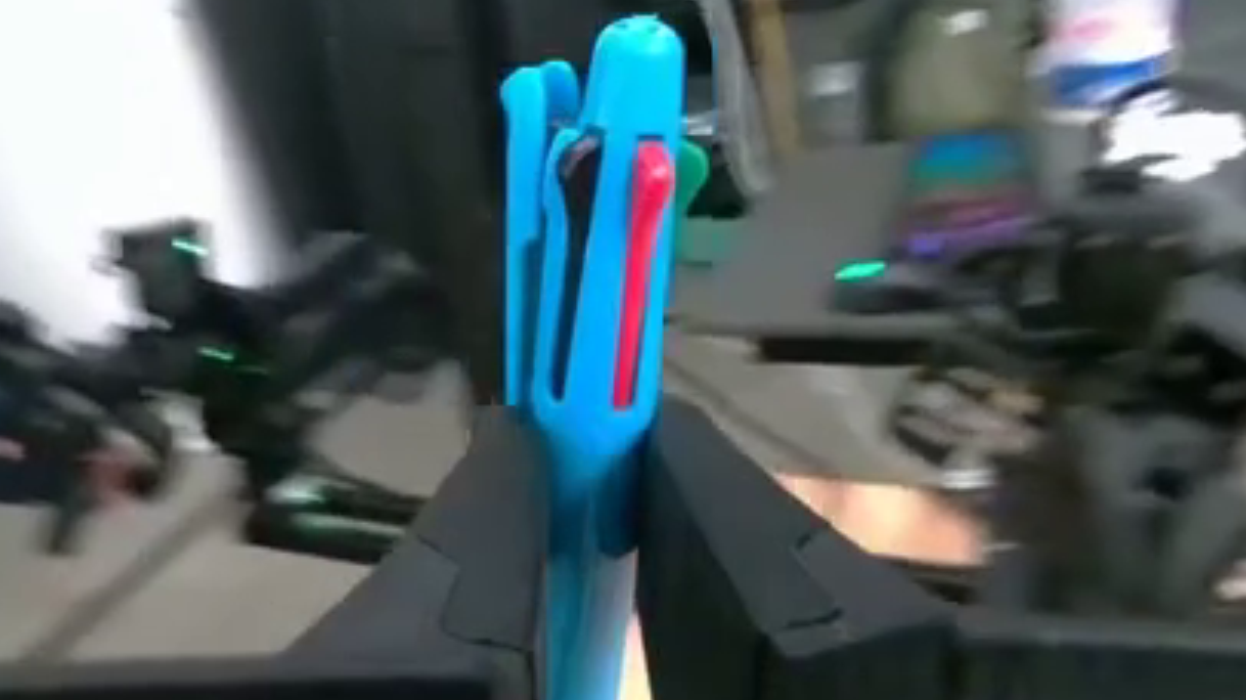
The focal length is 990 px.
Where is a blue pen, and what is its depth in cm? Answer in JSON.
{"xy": [606, 167], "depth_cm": 8.8}
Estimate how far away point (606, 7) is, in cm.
307.5
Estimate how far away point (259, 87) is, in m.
2.949
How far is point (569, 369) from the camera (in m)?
0.095
